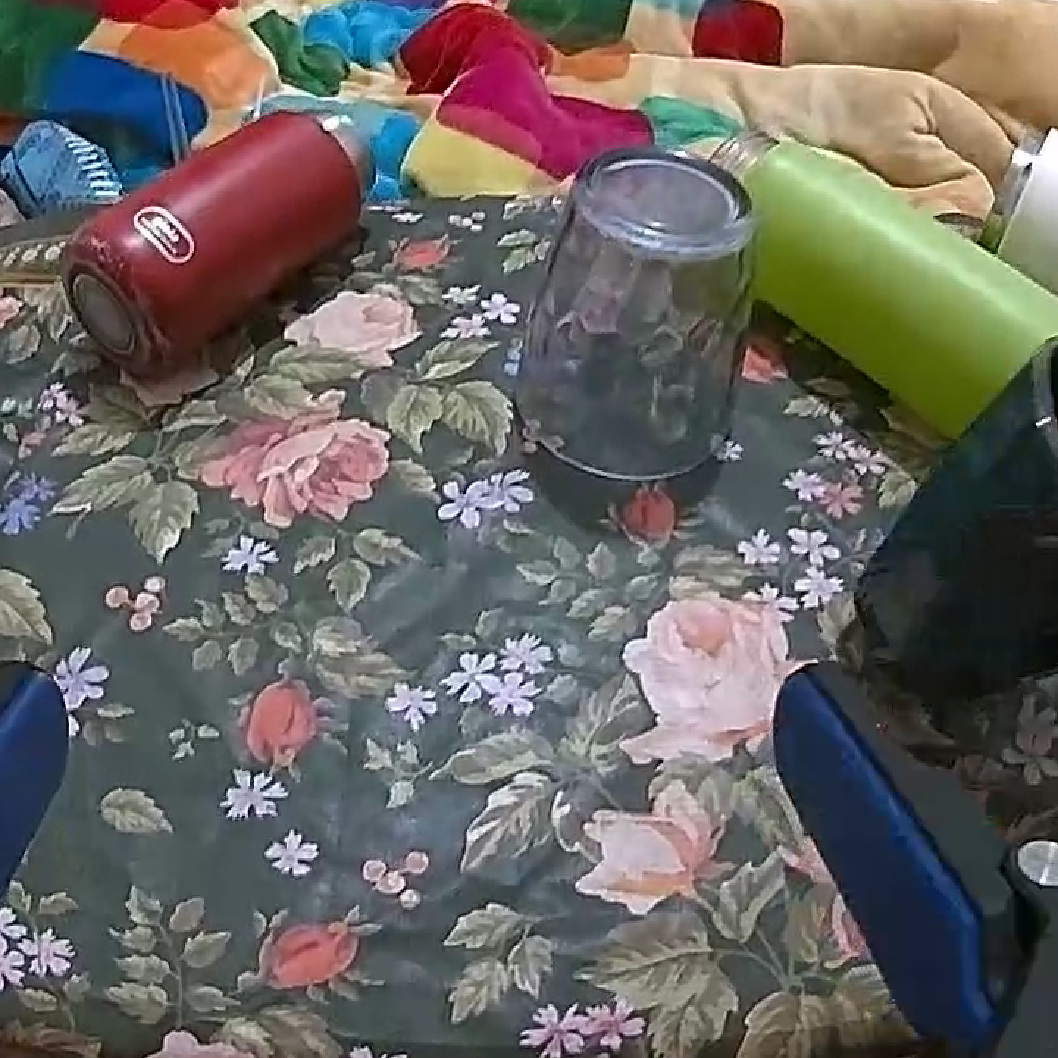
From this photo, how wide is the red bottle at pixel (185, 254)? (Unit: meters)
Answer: approximately 0.058 meters
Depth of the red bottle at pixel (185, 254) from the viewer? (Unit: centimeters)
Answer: approximately 28.6 centimeters
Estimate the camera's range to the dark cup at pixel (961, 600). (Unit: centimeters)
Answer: approximately 17.4 centimeters
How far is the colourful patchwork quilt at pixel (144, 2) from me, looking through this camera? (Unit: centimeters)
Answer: approximately 64.0 centimeters
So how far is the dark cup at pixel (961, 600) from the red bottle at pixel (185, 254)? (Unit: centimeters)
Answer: approximately 24.7 centimeters
